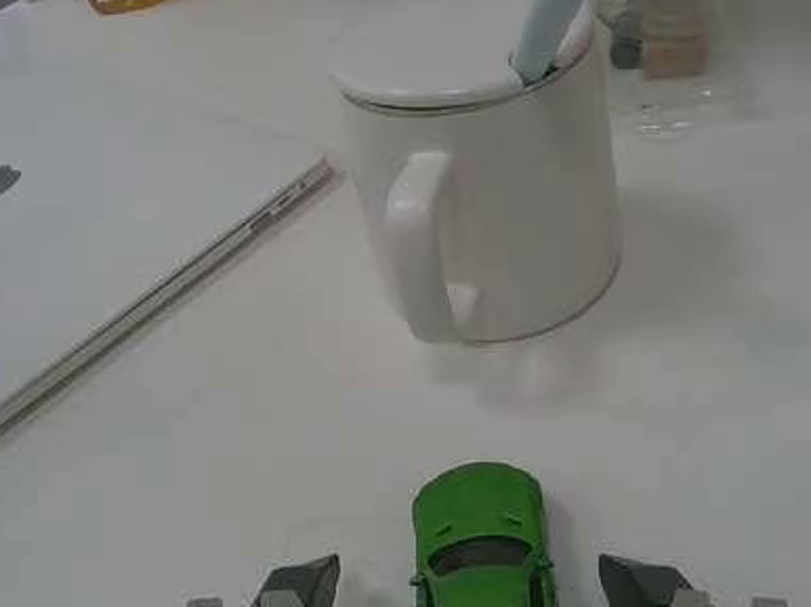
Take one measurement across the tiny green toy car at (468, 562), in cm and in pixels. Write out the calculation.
Real size ≈ 3.4 cm
Opposite edges: (416, 565), (548, 560)
Size in the image = √((548 - 416)² + (565 - 560)²) = 132 px
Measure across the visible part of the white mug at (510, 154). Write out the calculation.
Real size ≈ 8.3 cm
Opposite edges: (353, 180), (608, 139)
Size in the image = √((608 - 353)² + (180 - 139)²) = 258 px
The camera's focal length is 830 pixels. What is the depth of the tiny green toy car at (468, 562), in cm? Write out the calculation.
Depth = focal length · real size / size in the image = 830 · 3.4 / 132 = 21.4 cm
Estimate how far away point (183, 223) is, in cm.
36.0
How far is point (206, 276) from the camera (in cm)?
35.0
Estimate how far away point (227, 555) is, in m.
0.251
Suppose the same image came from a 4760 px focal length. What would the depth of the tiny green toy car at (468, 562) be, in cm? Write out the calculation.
Depth = focal length · real size / size in the image = 4760 · 3.4 / 132 = 122.6 cm
